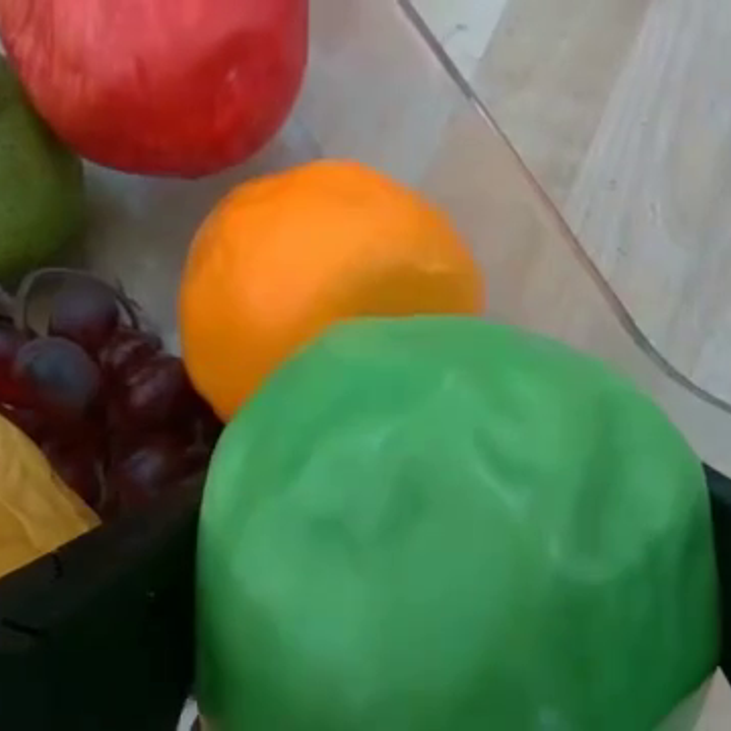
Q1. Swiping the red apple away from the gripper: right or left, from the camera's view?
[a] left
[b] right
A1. a

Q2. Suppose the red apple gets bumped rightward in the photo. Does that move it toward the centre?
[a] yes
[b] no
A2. a

